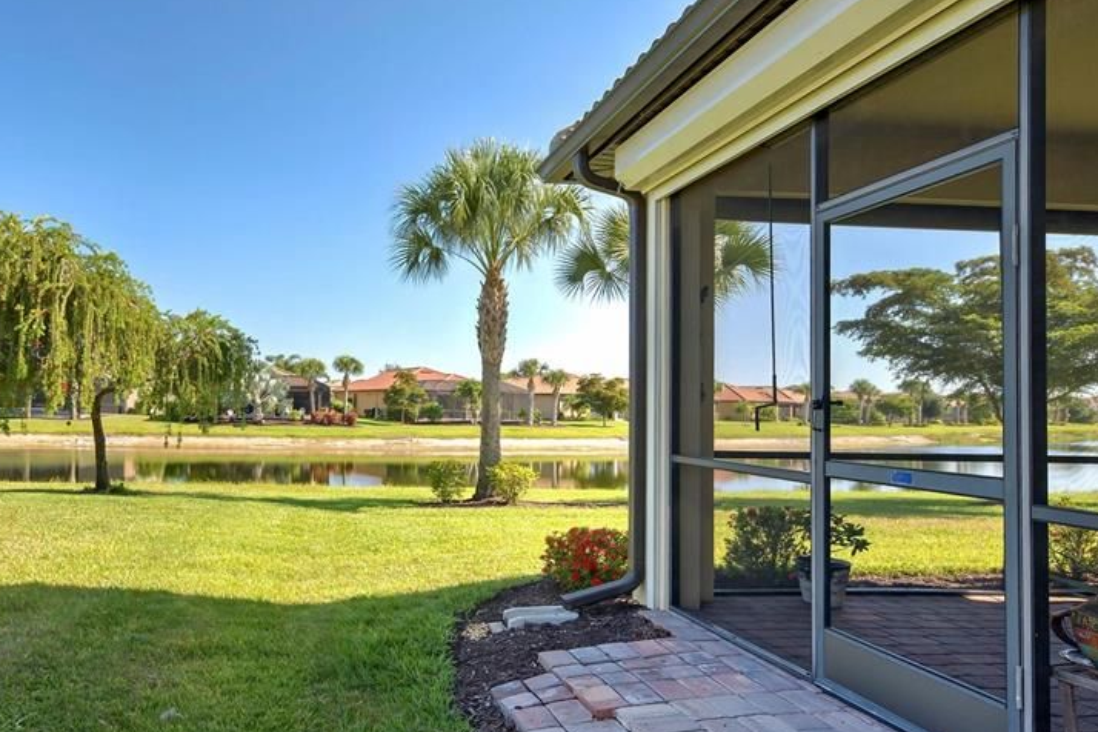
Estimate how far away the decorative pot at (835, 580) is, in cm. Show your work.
Endpoints: (793, 573), (847, 585)
Physical size ≈ 23.7 cm
Size in pixels = √((847 - 793)² + (585 - 573)²) = 55 px
Focal length ≈ 850 px
Depth = focal length × physical size / size in pixels = 850 × 23.7 / 55 = 366.3 cm
